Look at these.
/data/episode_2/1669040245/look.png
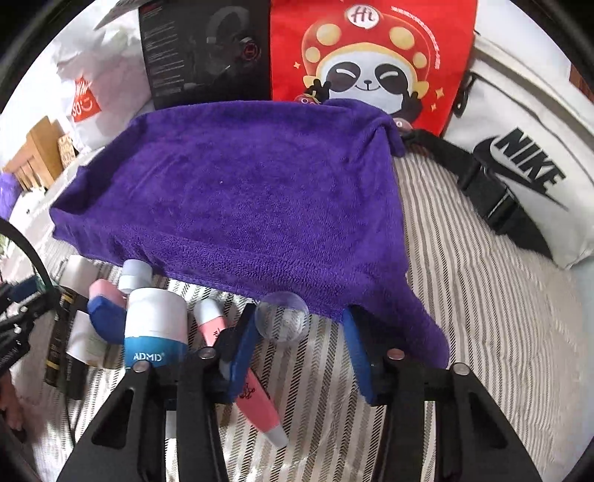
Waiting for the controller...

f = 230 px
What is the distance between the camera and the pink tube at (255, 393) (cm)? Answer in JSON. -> {"estimate_cm": 9.1}
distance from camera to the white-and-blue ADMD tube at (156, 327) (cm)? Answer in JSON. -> {"estimate_cm": 8.7}
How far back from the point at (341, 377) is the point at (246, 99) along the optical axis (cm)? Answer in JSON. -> {"estimate_cm": 15.0}
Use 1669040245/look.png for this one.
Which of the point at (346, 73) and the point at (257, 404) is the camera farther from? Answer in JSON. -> {"estimate": "point at (346, 73)"}
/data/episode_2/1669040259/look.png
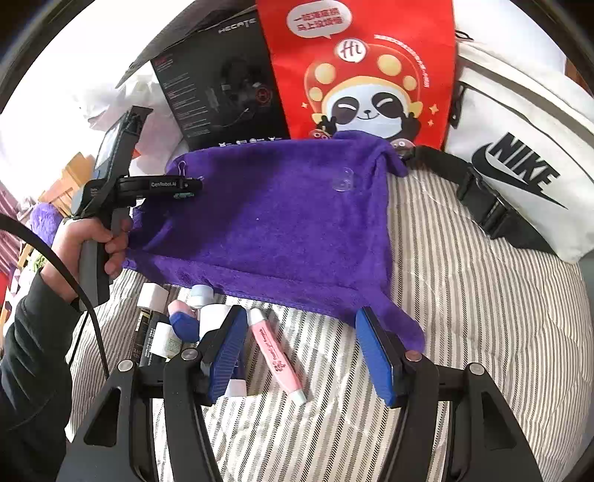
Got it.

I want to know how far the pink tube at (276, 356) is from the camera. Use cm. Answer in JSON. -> {"estimate_cm": 16.0}
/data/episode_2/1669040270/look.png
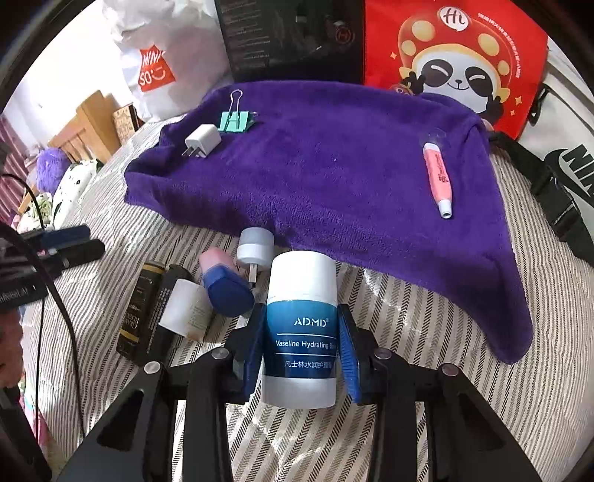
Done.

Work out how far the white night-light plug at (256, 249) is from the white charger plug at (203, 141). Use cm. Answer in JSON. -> {"estimate_cm": 15.6}
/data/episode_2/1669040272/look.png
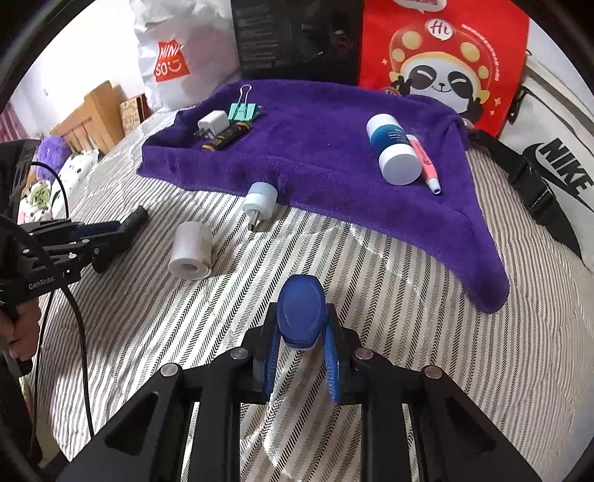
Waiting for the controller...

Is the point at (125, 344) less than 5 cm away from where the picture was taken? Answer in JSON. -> {"estimate": false}
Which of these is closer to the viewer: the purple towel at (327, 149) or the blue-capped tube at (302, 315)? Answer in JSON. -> {"estimate": "blue-capped tube"}
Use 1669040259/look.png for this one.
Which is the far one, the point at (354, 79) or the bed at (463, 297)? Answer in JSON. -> {"estimate": "point at (354, 79)"}
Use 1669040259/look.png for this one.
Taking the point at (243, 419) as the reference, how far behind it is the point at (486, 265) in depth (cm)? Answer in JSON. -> {"estimate_cm": 3.3}
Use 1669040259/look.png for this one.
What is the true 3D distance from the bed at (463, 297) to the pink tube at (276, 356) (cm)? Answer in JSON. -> {"estimate_cm": 17.0}
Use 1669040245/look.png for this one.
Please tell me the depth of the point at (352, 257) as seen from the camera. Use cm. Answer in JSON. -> {"estimate_cm": 14.0}
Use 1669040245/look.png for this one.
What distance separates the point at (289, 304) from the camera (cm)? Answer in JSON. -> {"estimate_cm": 12.1}
